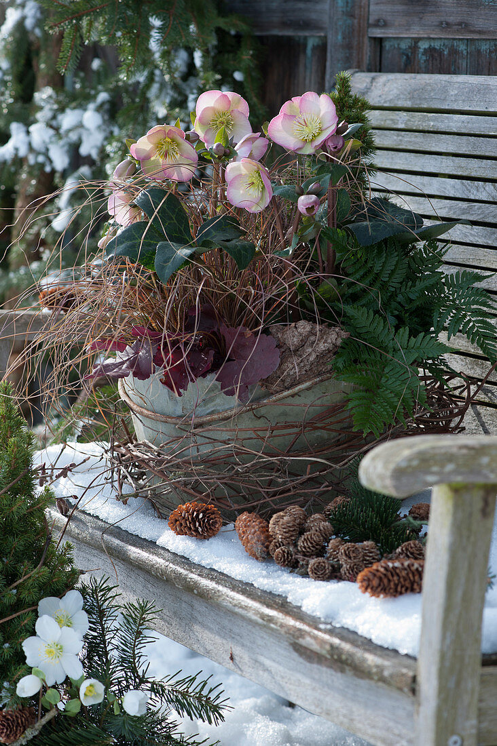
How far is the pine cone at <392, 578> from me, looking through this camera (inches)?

42.1 inches

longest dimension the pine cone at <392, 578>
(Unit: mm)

71 millimetres

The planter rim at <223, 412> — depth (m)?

1.289 metres

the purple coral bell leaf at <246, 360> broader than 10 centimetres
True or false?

False

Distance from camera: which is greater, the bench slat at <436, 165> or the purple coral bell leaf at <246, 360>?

The bench slat

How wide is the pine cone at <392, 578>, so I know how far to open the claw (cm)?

4.2 centimetres

